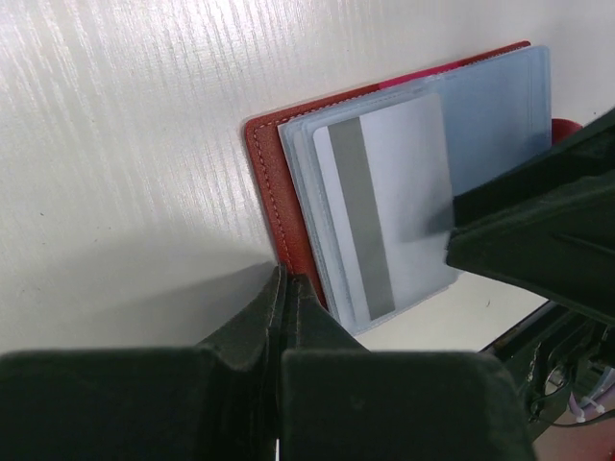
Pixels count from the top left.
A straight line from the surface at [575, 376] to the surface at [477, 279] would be 20.2 centimeters long.
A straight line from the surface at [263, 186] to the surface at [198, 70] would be 4.3 centimeters long.
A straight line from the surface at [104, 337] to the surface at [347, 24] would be 13.8 centimeters long.
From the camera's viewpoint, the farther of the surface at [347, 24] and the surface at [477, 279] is the surface at [477, 279].
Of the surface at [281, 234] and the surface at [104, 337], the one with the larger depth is the surface at [281, 234].
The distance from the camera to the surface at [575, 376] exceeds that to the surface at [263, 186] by 19.9 centimeters.
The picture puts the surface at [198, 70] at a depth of 11.5 centimeters.
